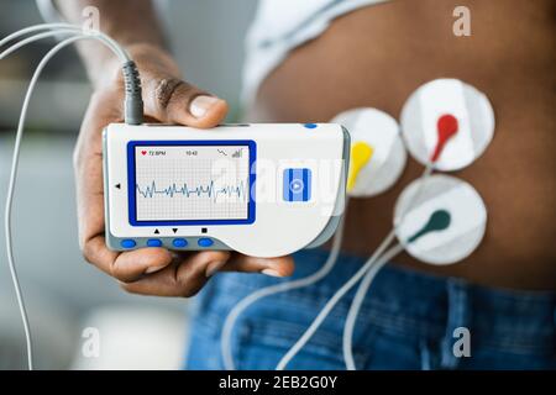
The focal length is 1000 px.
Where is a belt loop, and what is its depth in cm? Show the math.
Pixel: (455, 320)
Edge pixels: (449, 368), (460, 279)
Apparent size = sqrt((460 - 449)**2 + (368 - 279)**2) = 90 px
Physical size ~ 5.4 cm
Distance from the camera = focal length * physical size / apparent size = 1000 * 5.4 / 90 = 60.0 cm
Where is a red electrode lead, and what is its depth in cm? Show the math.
Pixel: (444, 133)
Edge pixels: (433, 162), (451, 115)
Apparent size = sqrt((451 - 433)**2 + (162 - 115)**2) = 50 px
Physical size ~ 2.9 cm
Distance from the camera = focal length * physical size / apparent size = 1000 * 2.9 / 50 = 58.0 cm
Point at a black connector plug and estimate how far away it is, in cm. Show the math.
Pixel: (132, 94)
Edge pixels: (130, 61), (135, 124)
Apparent size = sqrt((135 - 130)**2 + (124 - 61)**2) = 63 px
Physical size ~ 3.1 cm
Distance from the camera = focal length * physical size / apparent size = 1000 * 3.1 / 63 = 49.2 cm
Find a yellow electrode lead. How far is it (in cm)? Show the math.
Pixel: (358, 161)
Edge pixels: (347, 190), (365, 142)
Apparent size = sqrt((365 - 347)**2 + (190 - 142)**2) = 51 px
Physical size ~ 3.0 cm
Distance from the camera = focal length * physical size / apparent size = 1000 * 3.0 / 51 = 58.8 cm
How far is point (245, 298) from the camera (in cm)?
63.1
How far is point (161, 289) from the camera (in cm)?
52.8
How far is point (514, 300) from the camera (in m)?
0.611
